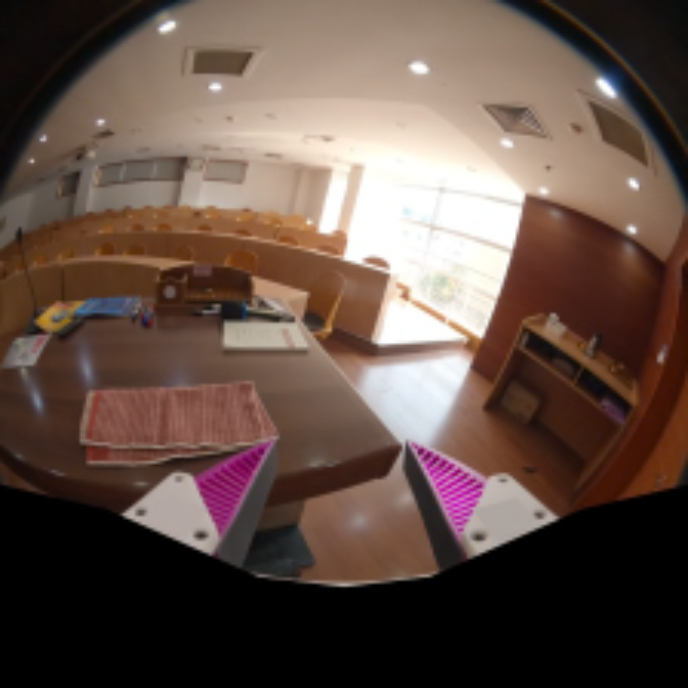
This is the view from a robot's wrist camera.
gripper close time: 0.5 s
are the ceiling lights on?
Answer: Yes, they're on
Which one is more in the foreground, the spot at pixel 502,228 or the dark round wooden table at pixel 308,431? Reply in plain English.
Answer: Between the spot at pixel 502,228 and the dark round wooden table at pixel 308,431, the one that comes first in depth is the dark round wooden table at pixel 308,431.
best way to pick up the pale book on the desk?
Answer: Grip it by the edge, keep it closed
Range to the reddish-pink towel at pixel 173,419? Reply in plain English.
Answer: The depth at the reddish-pink towel at pixel 173,419 is 1.3 ft.
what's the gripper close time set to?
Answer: 0.5 s
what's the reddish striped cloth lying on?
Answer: The cloth is lying on the dark wooden desk.
